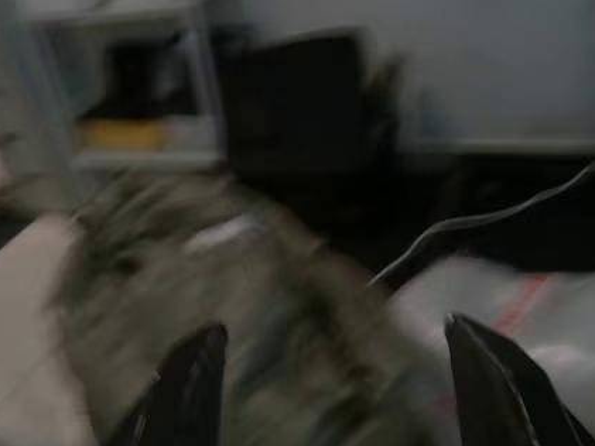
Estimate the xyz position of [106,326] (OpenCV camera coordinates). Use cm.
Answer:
(-26.4, 14.5, 78.2)

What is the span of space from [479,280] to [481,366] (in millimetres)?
931

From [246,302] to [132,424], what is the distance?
2.170 feet

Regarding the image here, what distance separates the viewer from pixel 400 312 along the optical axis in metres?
0.926

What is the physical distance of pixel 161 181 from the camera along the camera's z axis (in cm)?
87.5

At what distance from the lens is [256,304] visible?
0.734 m

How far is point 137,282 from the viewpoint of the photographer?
79.3cm

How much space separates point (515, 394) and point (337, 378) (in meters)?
0.661

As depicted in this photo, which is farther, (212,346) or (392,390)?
(392,390)

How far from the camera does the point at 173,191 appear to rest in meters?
0.860

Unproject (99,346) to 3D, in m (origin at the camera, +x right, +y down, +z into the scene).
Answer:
(-0.271, 0.170, 0.771)

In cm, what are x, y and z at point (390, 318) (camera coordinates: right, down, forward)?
(13.2, 13.6, 80.6)

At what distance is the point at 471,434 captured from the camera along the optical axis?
95mm

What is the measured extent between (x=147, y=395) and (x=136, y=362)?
0.705 m

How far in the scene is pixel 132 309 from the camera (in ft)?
2.545

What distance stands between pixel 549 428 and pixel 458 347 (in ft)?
0.103

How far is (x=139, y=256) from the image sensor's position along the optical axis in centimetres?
82.2

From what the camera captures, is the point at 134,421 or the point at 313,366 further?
the point at 313,366

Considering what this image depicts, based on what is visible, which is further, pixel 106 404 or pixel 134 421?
pixel 106 404

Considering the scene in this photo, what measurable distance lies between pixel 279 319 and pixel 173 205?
0.246m

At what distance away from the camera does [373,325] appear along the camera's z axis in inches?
30.39
